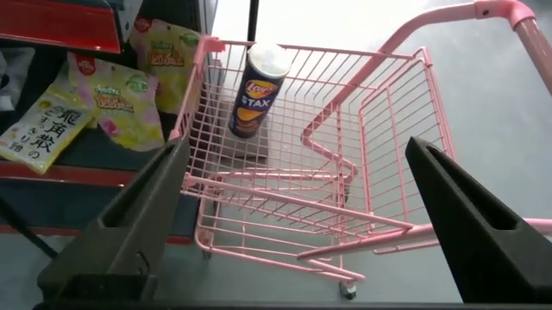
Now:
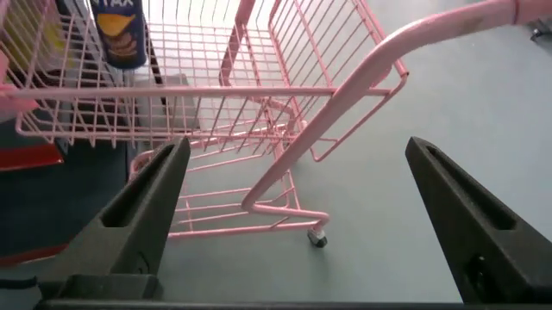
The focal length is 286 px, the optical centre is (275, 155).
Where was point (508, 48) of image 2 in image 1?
out of view
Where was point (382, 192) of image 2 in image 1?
[421, 263]
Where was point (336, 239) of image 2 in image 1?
[365, 297]
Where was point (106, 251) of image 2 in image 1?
on the gripper
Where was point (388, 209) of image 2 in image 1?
[423, 282]
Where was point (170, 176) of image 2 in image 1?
on the gripper
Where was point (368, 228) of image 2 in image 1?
[399, 295]
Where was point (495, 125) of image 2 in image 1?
out of view
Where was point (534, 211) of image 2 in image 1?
out of view
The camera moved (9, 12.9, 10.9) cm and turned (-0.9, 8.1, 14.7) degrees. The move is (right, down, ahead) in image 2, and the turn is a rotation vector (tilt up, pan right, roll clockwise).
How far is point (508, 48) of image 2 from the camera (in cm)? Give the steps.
Match in image 1: out of view, so can't triangulate
Depth by eye ≈ 184.3 cm
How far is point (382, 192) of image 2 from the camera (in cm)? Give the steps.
Match in image 1: (421, 263)
Lens distortion: small
Without the rotation = (421, 263) rotated by (0.9, -8.1, -14.7) degrees = (393, 218)
Parallax in y = 218 - 192 = 26 px
Pixels from centre = 218 - 155 = 63 px
Depth = (focal length * move down - pixels from centre * move ahead) / parallax = (286 * 12.9 - 63 * 10.9) / 26 = (3689.4 - 686.7) / 26 = 3002.7 / 26 = 115.5 cm
